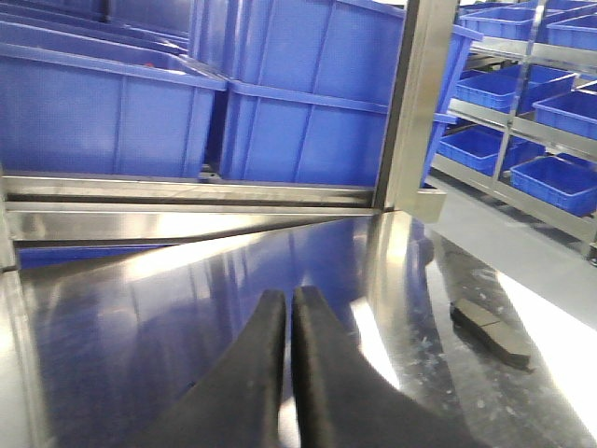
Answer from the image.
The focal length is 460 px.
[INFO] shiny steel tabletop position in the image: <187, 309>
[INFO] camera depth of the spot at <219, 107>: 790 millimetres
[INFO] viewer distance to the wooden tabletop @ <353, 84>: wooden tabletop not visible
